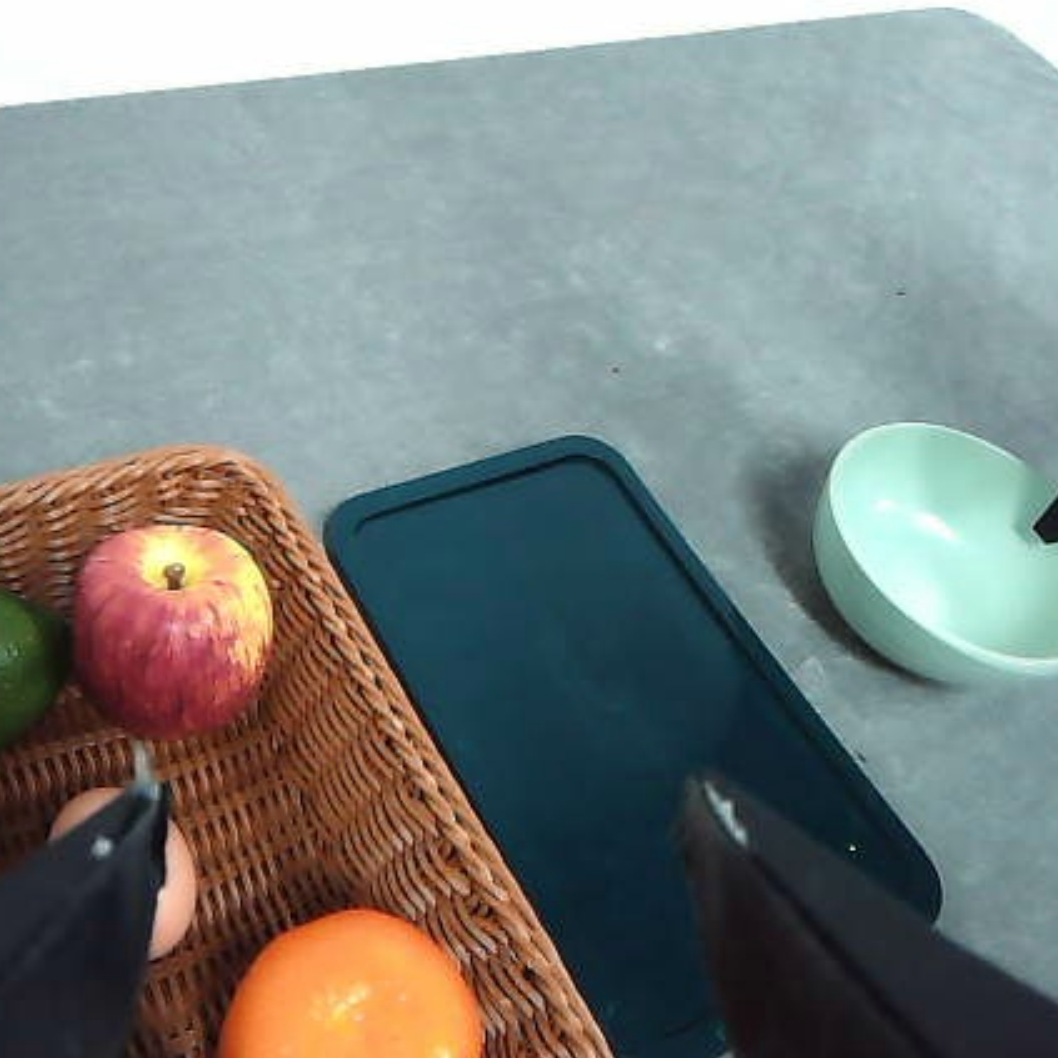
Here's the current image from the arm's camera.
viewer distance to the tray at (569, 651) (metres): 0.50
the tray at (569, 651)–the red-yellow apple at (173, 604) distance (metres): 0.19
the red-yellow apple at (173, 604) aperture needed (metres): 0.07
